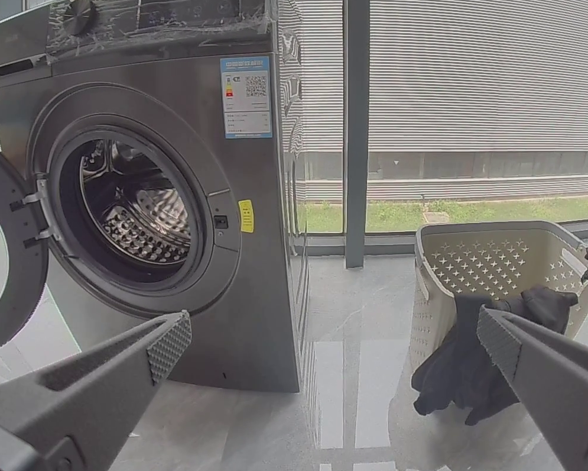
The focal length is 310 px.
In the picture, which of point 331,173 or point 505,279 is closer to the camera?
point 505,279

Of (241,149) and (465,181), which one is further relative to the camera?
(465,181)

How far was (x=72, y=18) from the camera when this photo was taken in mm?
328

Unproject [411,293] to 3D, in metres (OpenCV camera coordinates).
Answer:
(0.377, 0.202, 0.980)

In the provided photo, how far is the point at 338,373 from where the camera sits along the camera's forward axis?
761mm

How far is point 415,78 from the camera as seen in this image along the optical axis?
89.6 cm

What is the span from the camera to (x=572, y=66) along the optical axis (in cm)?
76.8

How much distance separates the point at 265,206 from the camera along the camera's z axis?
45.9cm

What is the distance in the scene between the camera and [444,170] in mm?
1056

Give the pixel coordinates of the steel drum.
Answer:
(135,209)

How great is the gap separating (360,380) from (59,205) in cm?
75.8

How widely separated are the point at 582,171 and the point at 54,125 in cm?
176.1

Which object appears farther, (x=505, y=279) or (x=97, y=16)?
(x=505, y=279)

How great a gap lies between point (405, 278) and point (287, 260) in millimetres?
674

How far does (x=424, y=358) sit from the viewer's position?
61.9cm

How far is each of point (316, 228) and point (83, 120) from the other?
2.966 ft

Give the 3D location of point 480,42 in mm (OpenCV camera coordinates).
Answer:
(640, -636, 794)

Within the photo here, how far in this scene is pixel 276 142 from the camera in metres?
0.41
